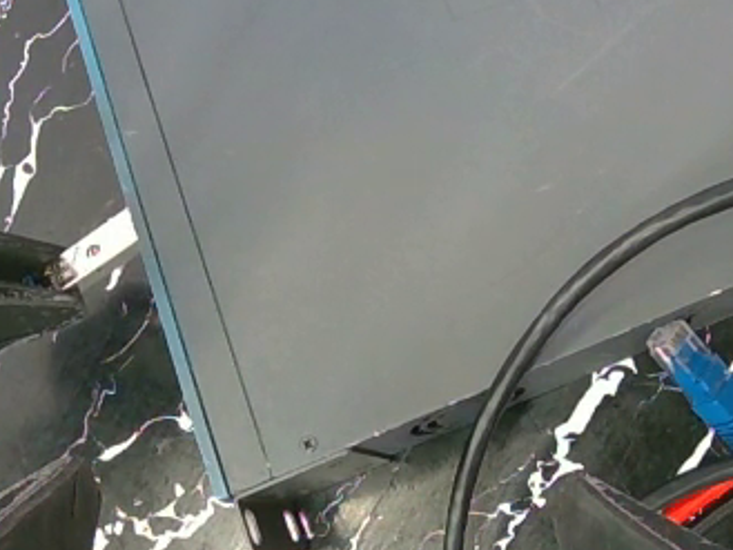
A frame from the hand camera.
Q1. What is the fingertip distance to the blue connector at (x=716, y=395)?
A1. 136 mm

